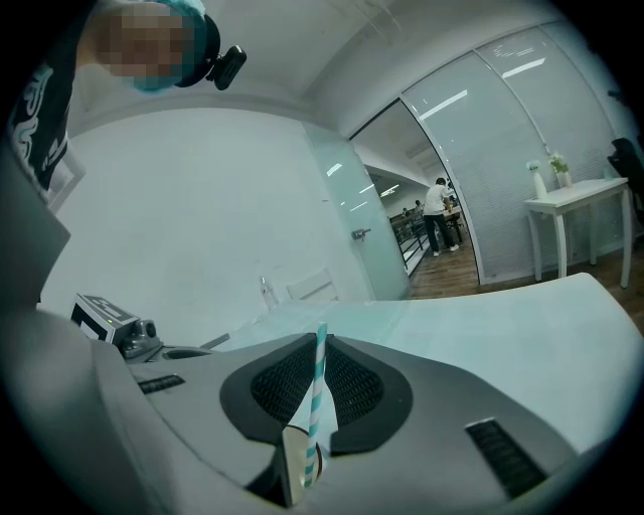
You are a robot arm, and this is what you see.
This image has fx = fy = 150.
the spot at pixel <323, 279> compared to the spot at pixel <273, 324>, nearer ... The spot at pixel <273, 324>
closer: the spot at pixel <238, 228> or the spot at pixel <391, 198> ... The spot at pixel <238, 228>
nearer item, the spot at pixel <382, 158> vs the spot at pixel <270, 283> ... The spot at pixel <270, 283>
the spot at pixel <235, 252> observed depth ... 31.8 inches
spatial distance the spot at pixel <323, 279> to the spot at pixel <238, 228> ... 26.4 inches
